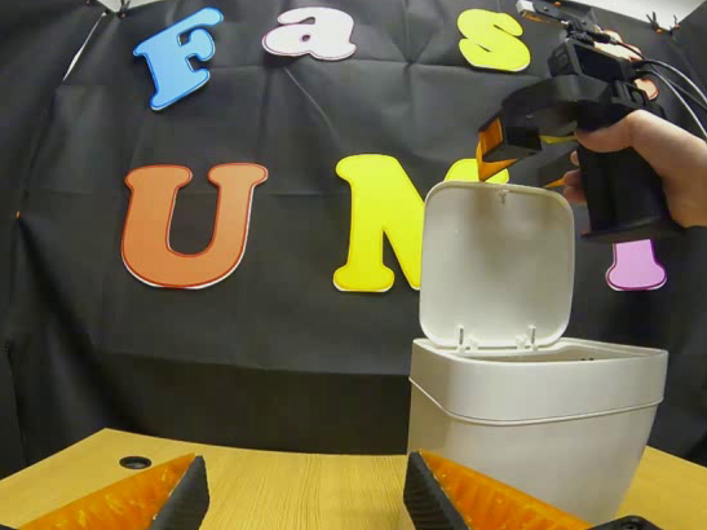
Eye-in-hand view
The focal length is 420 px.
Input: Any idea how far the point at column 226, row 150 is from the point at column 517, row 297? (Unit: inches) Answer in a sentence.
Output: The segment joining the point at column 226, row 150 and the point at column 517, row 297 has a length of 24.2 inches.
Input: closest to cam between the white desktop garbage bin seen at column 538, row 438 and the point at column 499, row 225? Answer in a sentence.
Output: The white desktop garbage bin seen at column 538, row 438 and the point at column 499, row 225 differ in depth, and the closer of them is the white desktop garbage bin seen at column 538, row 438.
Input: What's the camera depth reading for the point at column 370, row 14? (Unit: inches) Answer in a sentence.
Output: Looking through the camera, the point at column 370, row 14 is about 32.3 inches away.
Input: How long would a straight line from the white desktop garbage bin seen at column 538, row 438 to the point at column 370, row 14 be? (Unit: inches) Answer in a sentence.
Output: The Euclidean distance from the white desktop garbage bin seen at column 538, row 438 to the point at column 370, row 14 measures 39.5 inches.
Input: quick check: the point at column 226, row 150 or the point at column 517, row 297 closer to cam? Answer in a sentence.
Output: Weighing the point at column 226, row 150 against the point at column 517, row 297 for camera distance, the nearer is the point at column 517, row 297.
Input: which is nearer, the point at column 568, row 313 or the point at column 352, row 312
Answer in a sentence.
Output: In this photo, of the point at column 568, row 313 and the point at column 352, row 312, the one closer to the camera is the point at column 568, row 313.
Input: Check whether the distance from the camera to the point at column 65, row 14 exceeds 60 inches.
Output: No.
